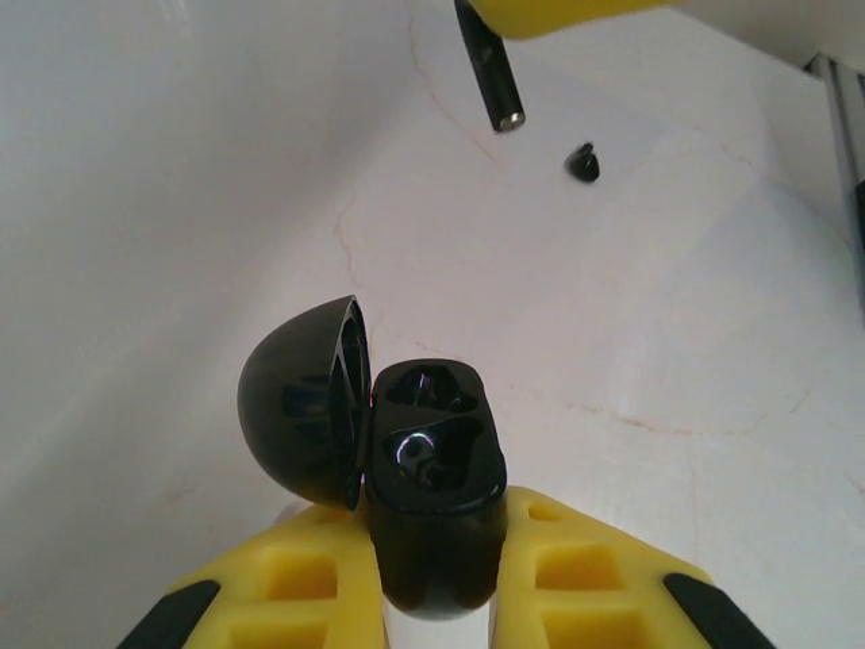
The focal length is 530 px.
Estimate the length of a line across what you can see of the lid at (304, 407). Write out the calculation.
Real size ≈ 3.0 cm
Endpoints: (304, 314), (304, 496)
Apparent size = 496 - 314 = 182 px
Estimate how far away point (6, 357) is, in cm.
16.4
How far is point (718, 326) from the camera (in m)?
0.258
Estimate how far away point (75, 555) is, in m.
0.141
